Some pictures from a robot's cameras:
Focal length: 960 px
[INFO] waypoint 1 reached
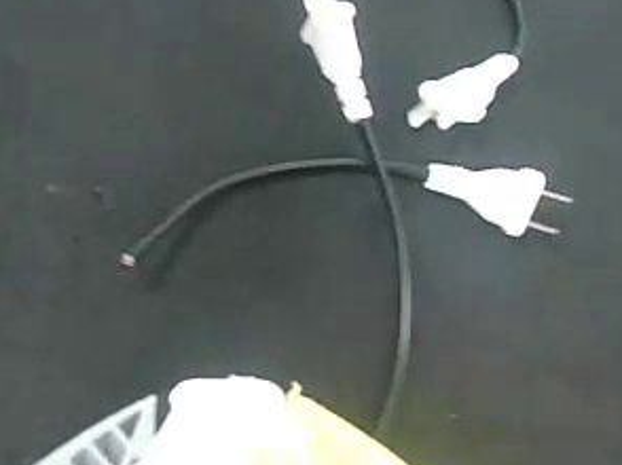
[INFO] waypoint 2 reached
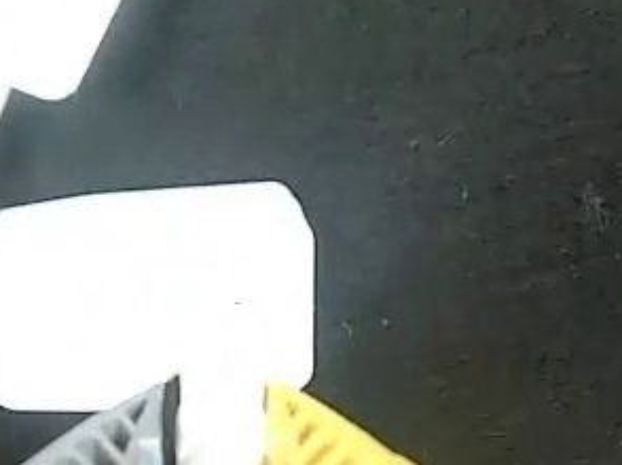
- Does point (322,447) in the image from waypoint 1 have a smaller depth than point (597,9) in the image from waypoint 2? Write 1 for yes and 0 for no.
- 1
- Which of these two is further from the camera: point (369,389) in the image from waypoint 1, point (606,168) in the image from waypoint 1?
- point (606,168) in the image from waypoint 1
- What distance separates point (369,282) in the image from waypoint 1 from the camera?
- 0.338 m
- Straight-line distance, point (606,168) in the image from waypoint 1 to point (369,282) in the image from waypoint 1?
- 0.121 m
